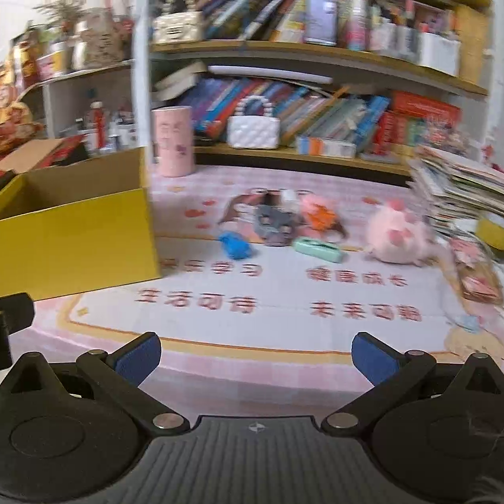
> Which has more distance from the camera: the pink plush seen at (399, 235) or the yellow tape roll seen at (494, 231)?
It would be the yellow tape roll.
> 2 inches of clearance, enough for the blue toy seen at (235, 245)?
Yes
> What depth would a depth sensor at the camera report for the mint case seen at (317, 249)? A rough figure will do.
Depth: 16 inches.
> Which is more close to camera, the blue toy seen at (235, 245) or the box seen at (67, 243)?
The box is nearer.
